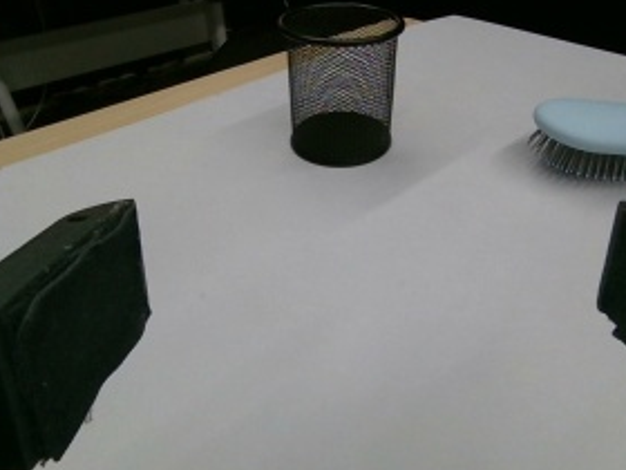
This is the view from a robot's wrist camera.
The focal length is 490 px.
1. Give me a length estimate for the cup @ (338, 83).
Maybe 12.9 centimeters.
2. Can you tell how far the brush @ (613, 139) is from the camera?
Approximately 34.1 centimeters.
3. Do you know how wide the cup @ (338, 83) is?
Maybe 7.5 centimeters.
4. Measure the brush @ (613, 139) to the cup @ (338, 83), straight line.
Around 19.8 centimeters.
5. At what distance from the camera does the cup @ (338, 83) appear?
About 33.5 centimeters from the camera.
